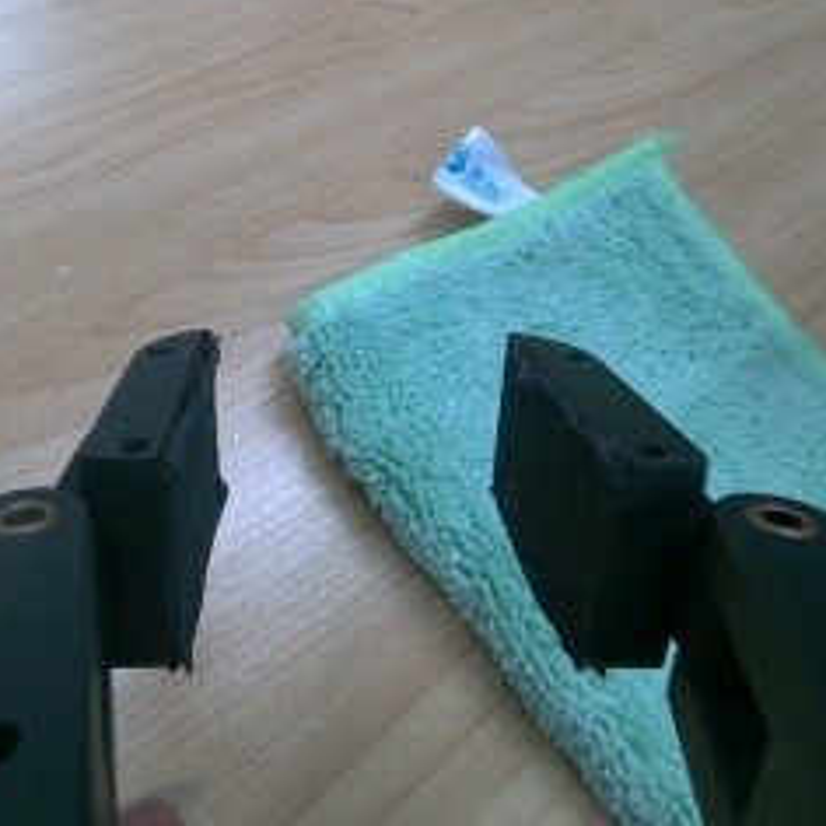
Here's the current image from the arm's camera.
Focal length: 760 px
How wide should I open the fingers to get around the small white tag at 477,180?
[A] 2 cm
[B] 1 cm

A

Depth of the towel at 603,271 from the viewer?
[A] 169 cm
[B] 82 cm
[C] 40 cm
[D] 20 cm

D

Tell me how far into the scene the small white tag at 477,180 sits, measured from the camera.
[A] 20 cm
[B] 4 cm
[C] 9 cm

A

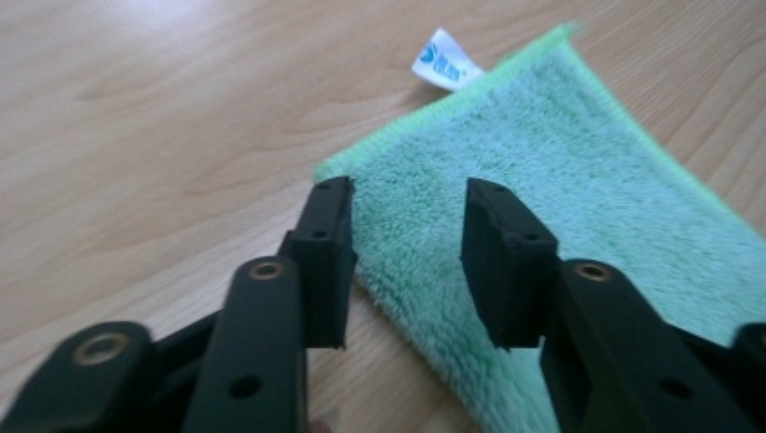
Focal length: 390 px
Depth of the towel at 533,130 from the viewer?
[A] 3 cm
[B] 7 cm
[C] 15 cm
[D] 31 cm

C

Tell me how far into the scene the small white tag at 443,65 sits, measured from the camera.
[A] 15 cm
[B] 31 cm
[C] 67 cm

A

